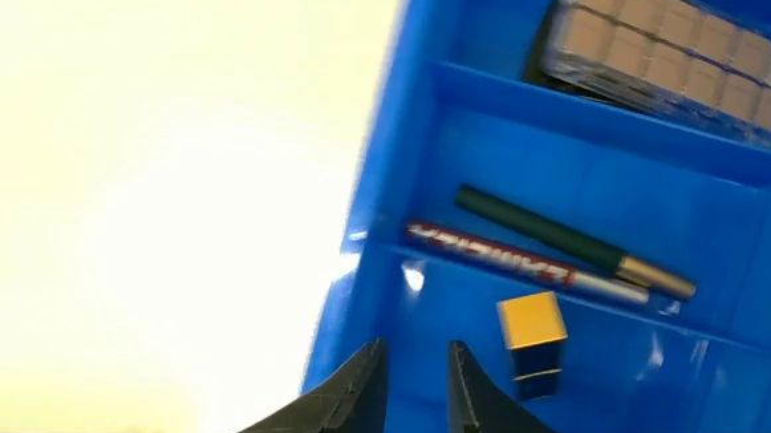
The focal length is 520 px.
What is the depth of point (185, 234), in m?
0.295
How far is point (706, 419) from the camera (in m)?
0.265
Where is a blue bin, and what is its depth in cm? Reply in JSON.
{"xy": [750, 221], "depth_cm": 27.2}
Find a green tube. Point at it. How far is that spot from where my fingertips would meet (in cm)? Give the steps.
Where the fingertips would meet: at (415, 351), depth ≈ 14.9 cm
Green tube: at (579, 245), depth ≈ 27.1 cm
Ahead = object depth − fingertip depth = 27.1 − 14.9 = 12.2 cm
Right of the fingertips ≈ 8.0 cm
Down from the fingertips ≈ -4.0 cm
Straight-line distance = √(ahead² + right² + down²) = √(12.2² + 8.0² + (-4.0)²) = 15.1 cm
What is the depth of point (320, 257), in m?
0.292
